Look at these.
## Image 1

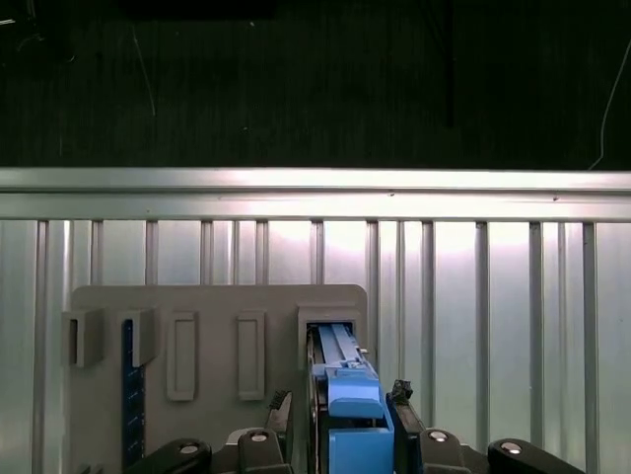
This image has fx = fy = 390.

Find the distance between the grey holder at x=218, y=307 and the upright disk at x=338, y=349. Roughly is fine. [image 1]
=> Roughly 0.11 m.
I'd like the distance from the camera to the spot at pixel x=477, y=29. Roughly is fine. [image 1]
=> Roughly 1.12 m.
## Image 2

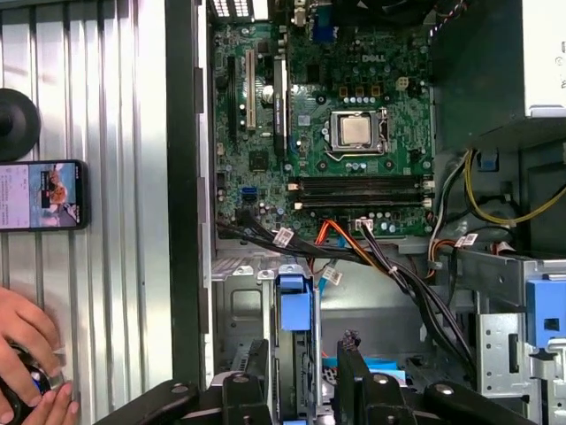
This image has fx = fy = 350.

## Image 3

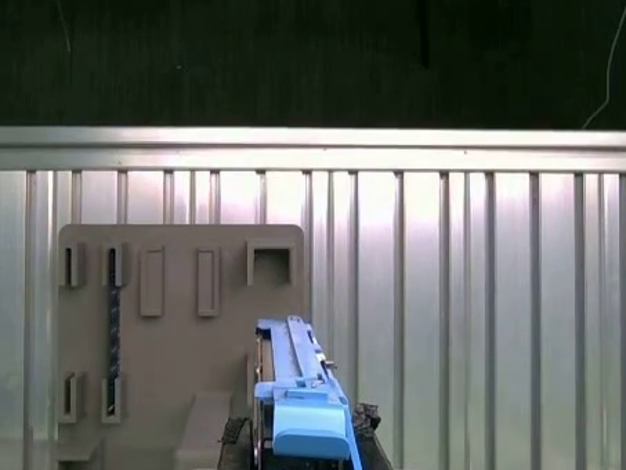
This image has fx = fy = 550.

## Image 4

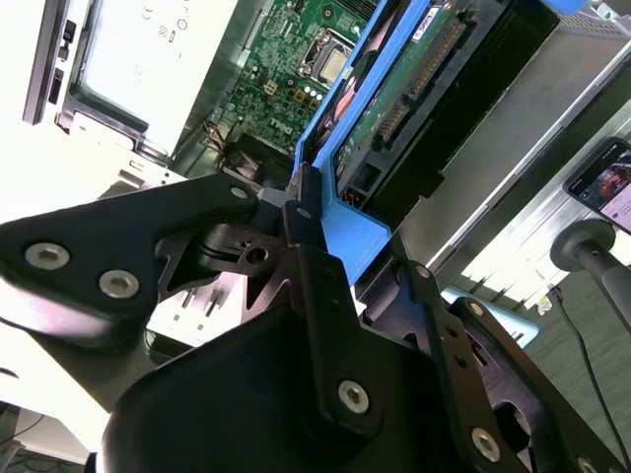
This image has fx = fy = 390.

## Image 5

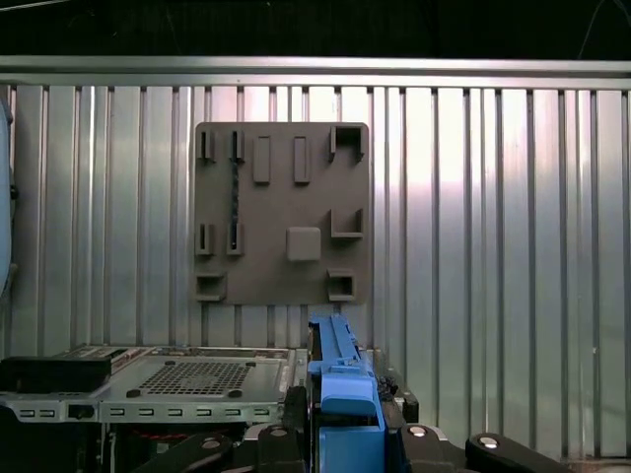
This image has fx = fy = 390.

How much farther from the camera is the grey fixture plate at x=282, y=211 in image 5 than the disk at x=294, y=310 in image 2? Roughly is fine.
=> 0.21 m.
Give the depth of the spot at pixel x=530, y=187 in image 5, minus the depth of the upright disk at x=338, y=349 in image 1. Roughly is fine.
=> 0.29 m.
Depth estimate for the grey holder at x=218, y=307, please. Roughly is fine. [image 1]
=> Roughly 0.27 m.
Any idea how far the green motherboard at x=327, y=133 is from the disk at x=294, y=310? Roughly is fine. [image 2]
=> Roughly 0.22 m.
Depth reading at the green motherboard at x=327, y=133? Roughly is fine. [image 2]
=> Roughly 0.39 m.
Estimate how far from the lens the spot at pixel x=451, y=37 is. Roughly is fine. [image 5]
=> Roughly 1.30 m.
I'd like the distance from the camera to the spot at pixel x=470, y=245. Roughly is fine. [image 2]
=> Roughly 0.32 m.
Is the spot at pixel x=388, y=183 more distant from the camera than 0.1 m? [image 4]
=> Yes.
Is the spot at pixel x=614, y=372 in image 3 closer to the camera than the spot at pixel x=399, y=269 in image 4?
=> No.
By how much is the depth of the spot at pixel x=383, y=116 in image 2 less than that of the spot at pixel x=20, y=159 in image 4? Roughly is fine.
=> 0.08 m.
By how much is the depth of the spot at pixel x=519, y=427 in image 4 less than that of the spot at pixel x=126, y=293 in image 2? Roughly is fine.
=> 0.31 m.
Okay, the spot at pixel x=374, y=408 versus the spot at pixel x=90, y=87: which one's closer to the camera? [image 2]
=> The spot at pixel x=374, y=408.
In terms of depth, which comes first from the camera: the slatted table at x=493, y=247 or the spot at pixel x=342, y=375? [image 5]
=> The spot at pixel x=342, y=375.
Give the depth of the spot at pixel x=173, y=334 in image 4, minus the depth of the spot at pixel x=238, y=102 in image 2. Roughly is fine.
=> 0.24 m.
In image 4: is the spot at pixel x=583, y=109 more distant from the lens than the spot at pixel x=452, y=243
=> No.
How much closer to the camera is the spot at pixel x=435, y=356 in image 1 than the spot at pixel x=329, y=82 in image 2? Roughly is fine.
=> 0.12 m.
